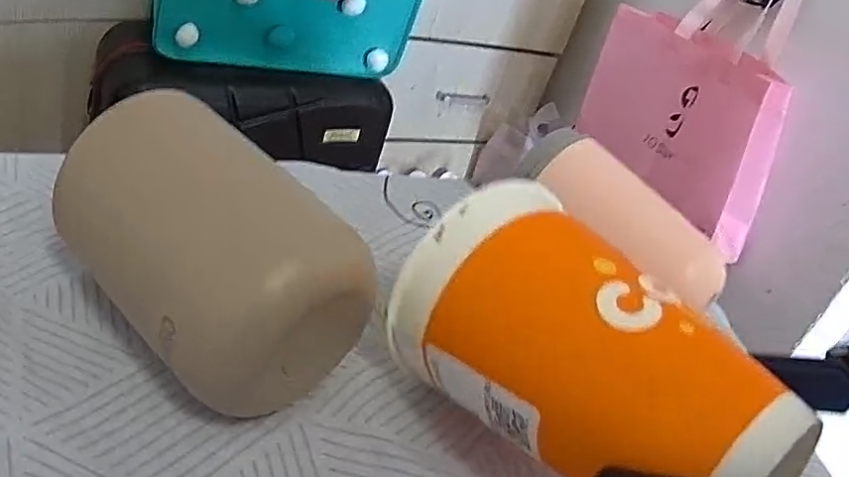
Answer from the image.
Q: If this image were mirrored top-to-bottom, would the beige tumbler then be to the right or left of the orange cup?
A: Left.
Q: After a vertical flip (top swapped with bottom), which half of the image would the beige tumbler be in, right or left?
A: Left.
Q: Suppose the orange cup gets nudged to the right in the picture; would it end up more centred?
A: No.
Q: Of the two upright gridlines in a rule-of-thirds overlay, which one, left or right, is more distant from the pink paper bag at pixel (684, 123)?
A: Left.
